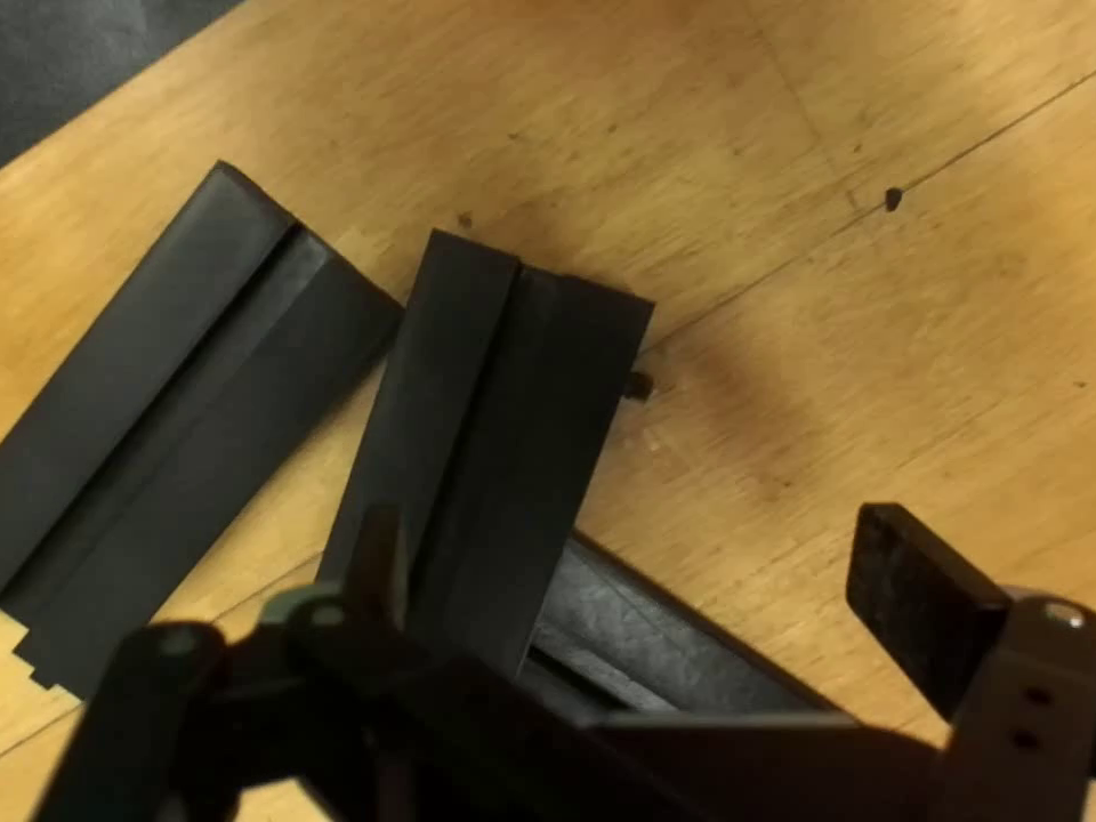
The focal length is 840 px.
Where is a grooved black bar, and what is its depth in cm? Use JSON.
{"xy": [214, 247], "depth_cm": 22.3}
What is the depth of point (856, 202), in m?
0.239
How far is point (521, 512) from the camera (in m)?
0.226
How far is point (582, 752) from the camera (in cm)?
8.2
